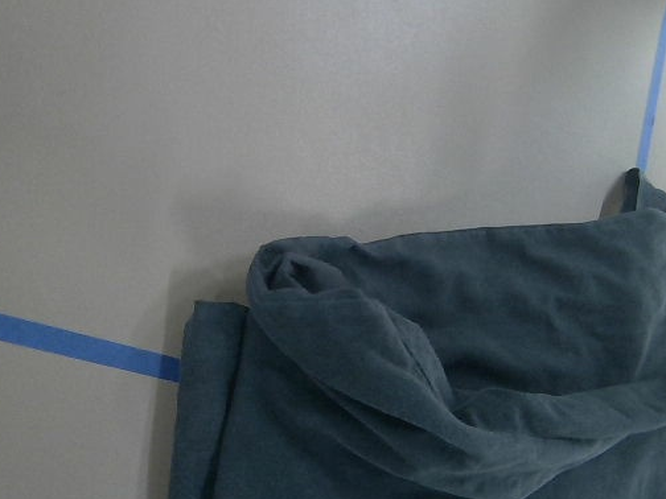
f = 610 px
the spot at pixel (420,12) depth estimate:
13.3 in
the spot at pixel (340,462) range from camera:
10.7 in
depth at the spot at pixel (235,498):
10.1 in
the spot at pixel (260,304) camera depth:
10.2 in
